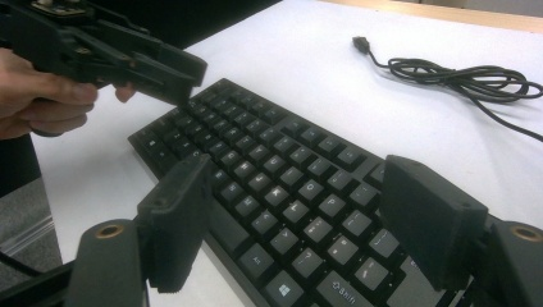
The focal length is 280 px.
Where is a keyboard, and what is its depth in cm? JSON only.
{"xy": [302, 244], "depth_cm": 16.7}
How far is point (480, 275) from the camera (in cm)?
6.4
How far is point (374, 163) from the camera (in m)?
0.20
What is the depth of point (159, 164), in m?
0.24
